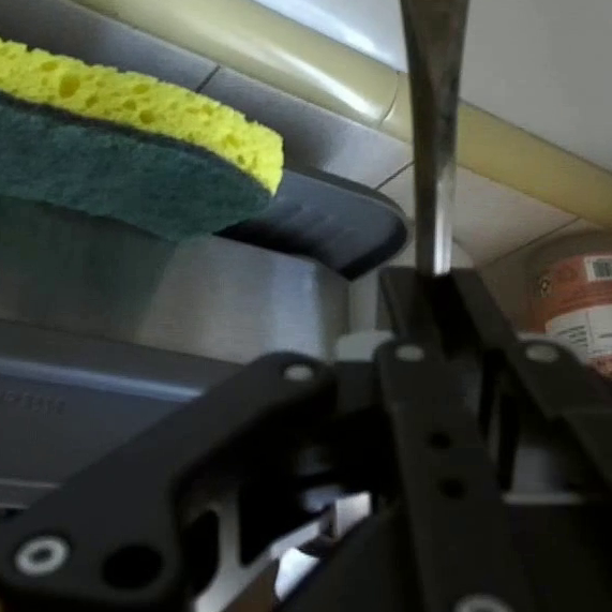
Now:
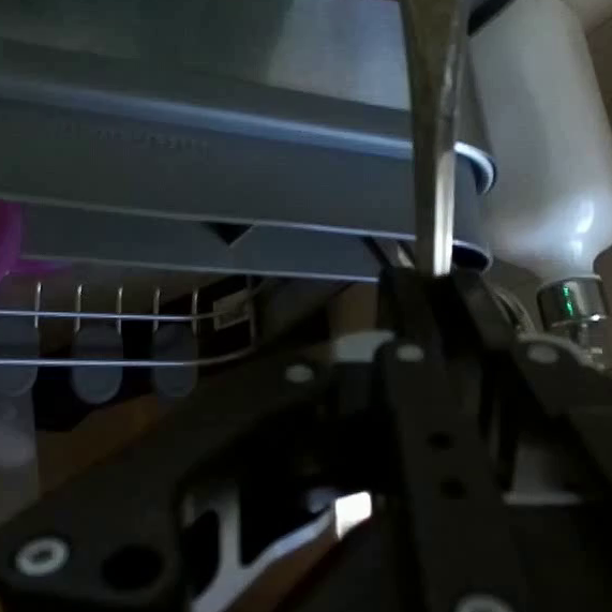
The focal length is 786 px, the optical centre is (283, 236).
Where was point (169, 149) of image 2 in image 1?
[19, 407]
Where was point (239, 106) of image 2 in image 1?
[98, 366]
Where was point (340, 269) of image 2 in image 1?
hidden
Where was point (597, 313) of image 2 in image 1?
hidden
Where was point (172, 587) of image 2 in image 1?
on the gripper
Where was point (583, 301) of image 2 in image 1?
hidden
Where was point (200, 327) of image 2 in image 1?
hidden
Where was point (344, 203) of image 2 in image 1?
hidden
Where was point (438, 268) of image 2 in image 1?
on the gripper
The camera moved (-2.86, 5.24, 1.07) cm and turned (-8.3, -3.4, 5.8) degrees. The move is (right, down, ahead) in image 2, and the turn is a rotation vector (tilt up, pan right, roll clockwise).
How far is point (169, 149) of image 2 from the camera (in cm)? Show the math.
Match in image 1: (19, 407)
Lens distortion: small
Without the rotation = (19, 407) rotated by (8.3, 3.4, -5.8) degrees = (87, 311)
Parallax in y = 311 - 149 = 162 px
Pixels from centre = 311 - 236 = 75 px
Depth = (focal length * move down - pixels from centre * move ahead) / parallax = (786 * 5.24 - 75 * 1.07) / 162 = (4118.64 - 80.25) / 162 = 4038.39 / 162 = 24.9 cm
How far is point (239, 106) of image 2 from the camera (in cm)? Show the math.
Match in image 1: (98, 366)
Lens distortion: small
Without the rotation = (98, 366) rotated by (8.3, 3.4, -5.8) degrees = (157, 265)
Parallax in y = 265 - 106 = 159 px
Pixels from centre = 265 - 236 = 29 px
Depth = (focal length * move down - pixels from centre * move ahead) / parallax = (786 * 5.24 - 29 * 1.07) / 159 = (4118.64 - 31.03) / 159 = 4087.61 / 159 = 25.7 cm
